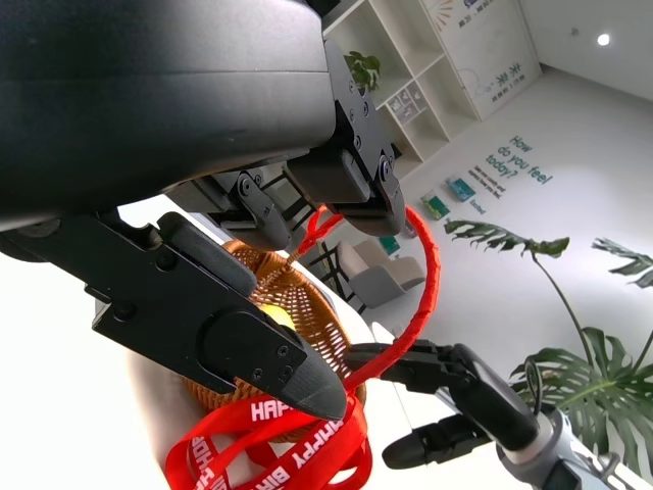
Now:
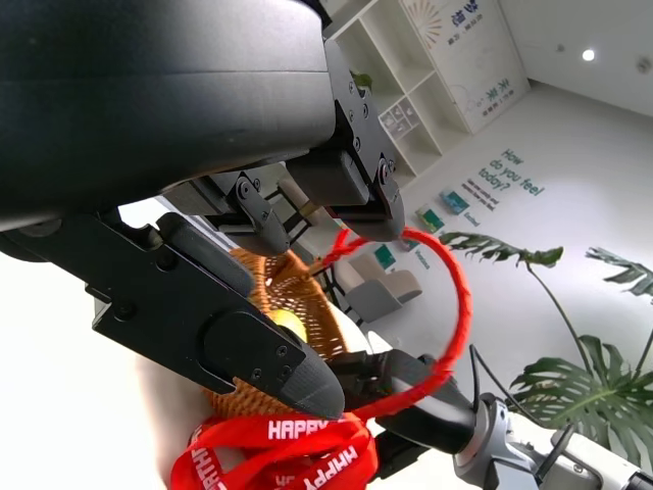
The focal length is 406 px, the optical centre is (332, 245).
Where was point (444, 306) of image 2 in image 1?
[448, 293]
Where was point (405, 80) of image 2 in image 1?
[414, 63]
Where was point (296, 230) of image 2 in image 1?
[300, 215]
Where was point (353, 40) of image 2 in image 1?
[361, 20]
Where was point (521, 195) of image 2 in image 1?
[529, 183]
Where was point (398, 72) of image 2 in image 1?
[407, 55]
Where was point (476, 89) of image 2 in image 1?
[487, 73]
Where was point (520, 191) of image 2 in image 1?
[528, 179]
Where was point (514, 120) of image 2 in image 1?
[524, 106]
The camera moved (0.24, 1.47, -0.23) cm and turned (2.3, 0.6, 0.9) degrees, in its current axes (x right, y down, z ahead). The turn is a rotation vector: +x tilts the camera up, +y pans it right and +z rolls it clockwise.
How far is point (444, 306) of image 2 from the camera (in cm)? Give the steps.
Same point in image 1: (448, 293)
Lens distortion: small
Without the rotation = (448, 293) rotated by (-2.3, -0.6, -0.9) degrees = (445, 308)
Shift in y = 308 - 306 = 2 px, too small to triangulate
Depth by eye ~ 319.0 cm
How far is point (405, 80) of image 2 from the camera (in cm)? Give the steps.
Same point in image 1: (414, 63)
Lens distortion: small
Without the rotation = (414, 63) rotated by (-2.3, -0.6, -0.9) degrees = (406, 81)
Shift in x = 406 - 405 = 1 px, too small to triangulate
Depth by eye ~ 399.7 cm
